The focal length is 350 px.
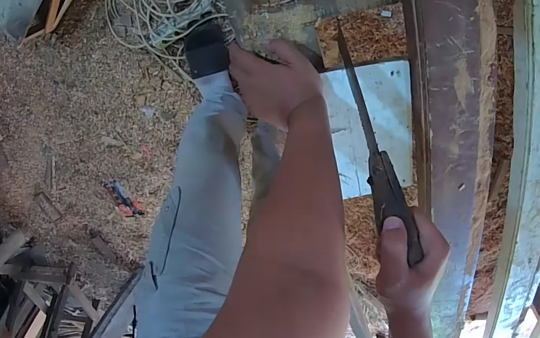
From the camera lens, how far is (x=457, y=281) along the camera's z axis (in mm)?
648

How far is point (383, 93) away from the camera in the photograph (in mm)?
464

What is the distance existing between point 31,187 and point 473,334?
2769mm

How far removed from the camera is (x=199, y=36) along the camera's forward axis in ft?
3.018

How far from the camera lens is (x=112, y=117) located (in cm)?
113.2

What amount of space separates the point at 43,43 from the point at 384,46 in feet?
3.680

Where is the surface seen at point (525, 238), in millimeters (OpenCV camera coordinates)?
(556, 153, 598)

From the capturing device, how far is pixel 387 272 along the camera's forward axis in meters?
0.294

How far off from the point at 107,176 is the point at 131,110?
327 millimetres

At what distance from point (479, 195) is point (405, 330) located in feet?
1.117

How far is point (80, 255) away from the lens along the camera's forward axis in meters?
1.551

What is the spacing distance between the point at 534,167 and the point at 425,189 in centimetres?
23.9

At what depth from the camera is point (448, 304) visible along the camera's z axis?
703 millimetres

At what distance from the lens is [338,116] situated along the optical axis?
0.486 meters

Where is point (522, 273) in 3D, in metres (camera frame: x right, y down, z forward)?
(0.621, 0.263, 0.664)

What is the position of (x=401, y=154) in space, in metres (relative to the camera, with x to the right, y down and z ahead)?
(0.207, -0.024, 0.521)

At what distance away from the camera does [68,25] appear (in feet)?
3.036

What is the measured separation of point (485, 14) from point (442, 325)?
0.757m
